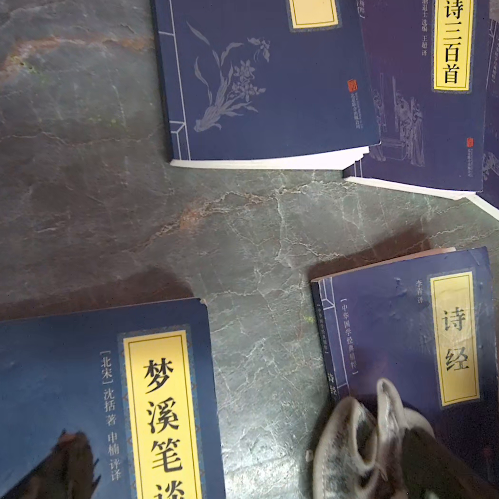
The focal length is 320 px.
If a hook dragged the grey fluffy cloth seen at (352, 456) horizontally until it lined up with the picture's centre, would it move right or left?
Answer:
left
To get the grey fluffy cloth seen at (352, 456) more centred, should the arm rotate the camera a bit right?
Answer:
yes
